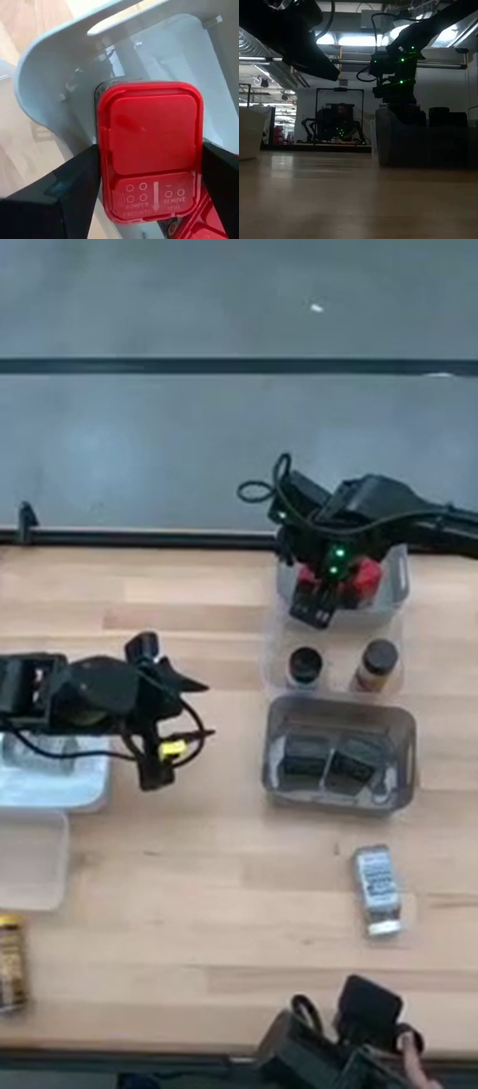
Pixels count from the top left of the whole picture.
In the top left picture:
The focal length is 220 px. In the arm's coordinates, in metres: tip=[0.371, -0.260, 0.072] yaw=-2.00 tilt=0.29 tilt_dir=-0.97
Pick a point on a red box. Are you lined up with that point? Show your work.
Red box: at (149, 143)
Where the gripper would land: (147, 157)
Error right in the picture ≈ -0.004 m
Error up in the picture ≈ 0.011 m
Picture right, in the arm's axes = (cos(yaw), sin(yaw)) = (cos(-2.00), sin(-2.00)) = (-0.416, -0.909)
Picture up, in the arm's axes = (-sin(yaw), cos(yaw)) = (0.909, -0.416)
Move = error right * picture right + error up * picture up = -0.004 * (-0.416, -0.909) + 0.011 * (0.909, -0.416) = (0.012, -0.001) m
Goal = tip + move = (0.371, -0.260) + (0.012, -0.001) = (0.383, -0.261) m
Distance to move = sqrt(0.012^2 + (-0.001)^2) = 0.012 m
Lined up (within 0.02 m)? 0.012 < 0.02, so yes
